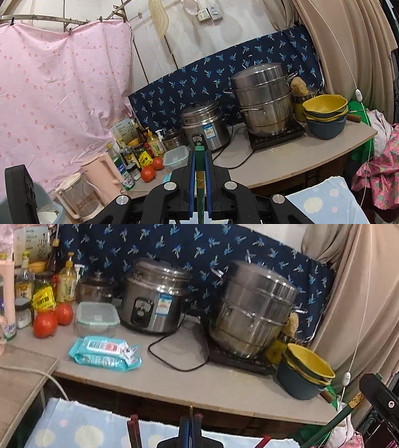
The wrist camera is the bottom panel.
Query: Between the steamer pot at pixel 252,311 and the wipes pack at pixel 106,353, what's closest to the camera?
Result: the wipes pack
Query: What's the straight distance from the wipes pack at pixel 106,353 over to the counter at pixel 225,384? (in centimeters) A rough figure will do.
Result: 37 centimeters
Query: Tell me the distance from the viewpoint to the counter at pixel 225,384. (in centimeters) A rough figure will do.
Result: 67 centimeters
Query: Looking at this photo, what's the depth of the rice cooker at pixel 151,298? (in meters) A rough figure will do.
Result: 0.69 meters
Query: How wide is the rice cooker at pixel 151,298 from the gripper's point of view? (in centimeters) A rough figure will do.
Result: 22 centimeters
